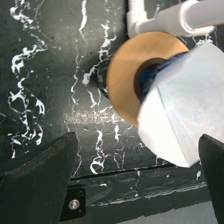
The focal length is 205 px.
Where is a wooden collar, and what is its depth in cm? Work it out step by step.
Pixel: (125, 77)
Endpoints: (113, 108), (164, 33)
Span in the image = √((164 − 113)² + (108 − 33)²) = 91 px
Real span ≈ 10.7 cm
Depth = focal length × real span / span in the image = 205 × 10.7 / 91 = 24.1 cm
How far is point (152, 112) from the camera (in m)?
0.16
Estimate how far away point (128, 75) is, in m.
0.24
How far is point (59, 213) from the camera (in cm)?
11.9
